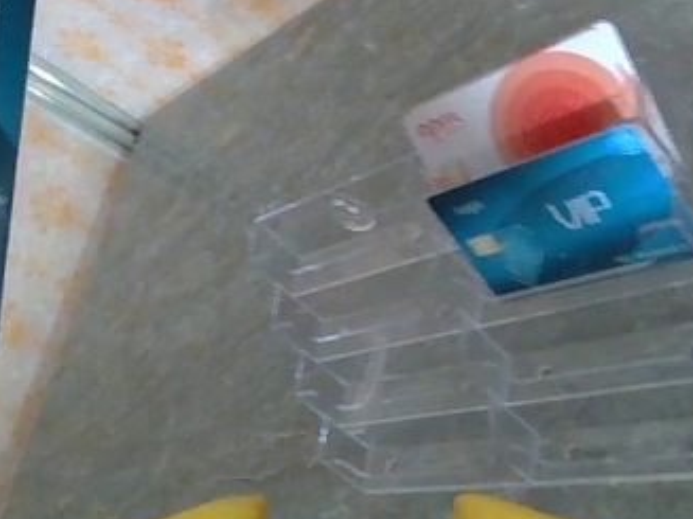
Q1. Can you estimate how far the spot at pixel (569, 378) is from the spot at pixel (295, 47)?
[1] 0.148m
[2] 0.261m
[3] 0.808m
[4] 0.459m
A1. 4

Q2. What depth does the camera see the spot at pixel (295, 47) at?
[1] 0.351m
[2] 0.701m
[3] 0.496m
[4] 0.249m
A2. 2

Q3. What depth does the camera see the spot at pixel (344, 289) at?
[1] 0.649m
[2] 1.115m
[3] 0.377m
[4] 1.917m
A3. 3

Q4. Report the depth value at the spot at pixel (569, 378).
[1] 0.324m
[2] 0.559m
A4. 1

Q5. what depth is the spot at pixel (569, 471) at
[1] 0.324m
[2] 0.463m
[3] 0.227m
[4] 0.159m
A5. 1

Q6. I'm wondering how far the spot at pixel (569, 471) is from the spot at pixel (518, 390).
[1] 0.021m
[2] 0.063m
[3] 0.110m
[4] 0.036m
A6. 4

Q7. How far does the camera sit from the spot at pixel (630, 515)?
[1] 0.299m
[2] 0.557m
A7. 1

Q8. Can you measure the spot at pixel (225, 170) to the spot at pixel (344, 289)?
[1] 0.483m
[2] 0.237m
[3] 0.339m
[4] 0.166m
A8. 3

